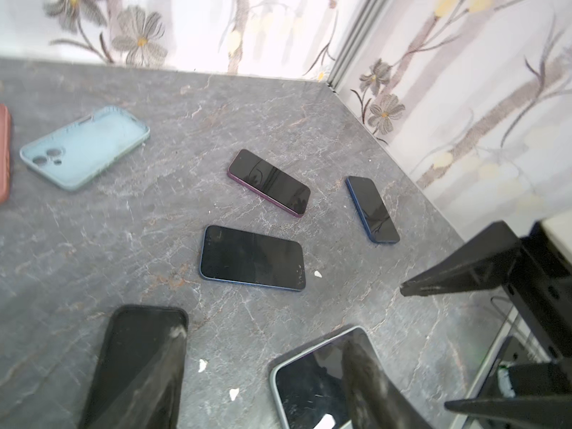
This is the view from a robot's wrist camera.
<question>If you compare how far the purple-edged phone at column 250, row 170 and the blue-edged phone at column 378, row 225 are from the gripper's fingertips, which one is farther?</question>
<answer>the blue-edged phone</answer>
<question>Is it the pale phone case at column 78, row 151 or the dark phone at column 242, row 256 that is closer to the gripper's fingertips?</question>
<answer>the dark phone</answer>
